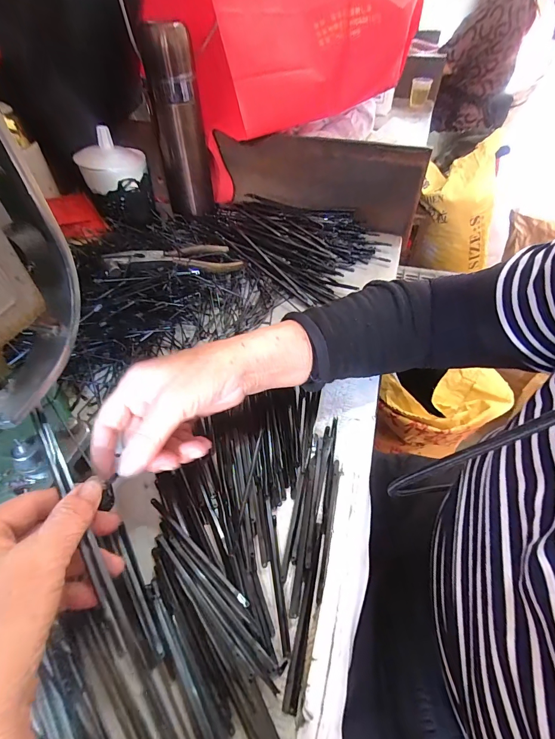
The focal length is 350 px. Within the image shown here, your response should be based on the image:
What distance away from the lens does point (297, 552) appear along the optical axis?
0.783ft

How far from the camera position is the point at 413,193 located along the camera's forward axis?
513 mm

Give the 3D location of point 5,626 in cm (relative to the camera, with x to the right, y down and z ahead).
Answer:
(-10.8, 10.2, 13.8)

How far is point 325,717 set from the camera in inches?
7.22

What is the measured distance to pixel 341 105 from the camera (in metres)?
0.579

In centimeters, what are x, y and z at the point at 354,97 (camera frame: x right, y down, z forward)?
(13.0, -45.7, 58.7)

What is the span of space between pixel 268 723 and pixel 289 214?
1.756ft

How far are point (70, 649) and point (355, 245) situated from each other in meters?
0.499

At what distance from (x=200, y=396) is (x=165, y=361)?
0.040m

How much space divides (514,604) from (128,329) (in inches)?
13.91

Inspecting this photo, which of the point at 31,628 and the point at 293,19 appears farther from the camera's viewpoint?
the point at 293,19

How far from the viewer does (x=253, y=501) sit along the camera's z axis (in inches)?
10.18

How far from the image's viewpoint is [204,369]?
241 mm

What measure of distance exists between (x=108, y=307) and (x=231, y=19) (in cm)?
40.5

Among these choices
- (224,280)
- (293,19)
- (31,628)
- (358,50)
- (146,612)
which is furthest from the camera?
(358,50)

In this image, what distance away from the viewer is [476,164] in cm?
135.5

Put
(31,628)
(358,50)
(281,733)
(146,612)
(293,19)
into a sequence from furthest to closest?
(358,50)
(293,19)
(146,612)
(281,733)
(31,628)

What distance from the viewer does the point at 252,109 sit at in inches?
20.23

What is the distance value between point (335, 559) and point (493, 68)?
2.090 metres

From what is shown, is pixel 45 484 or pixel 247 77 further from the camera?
pixel 247 77

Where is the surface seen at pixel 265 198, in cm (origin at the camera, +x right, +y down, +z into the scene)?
(-2.0, -27.7, 56.6)

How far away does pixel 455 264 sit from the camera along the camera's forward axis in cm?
149.7

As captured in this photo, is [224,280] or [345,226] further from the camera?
[345,226]
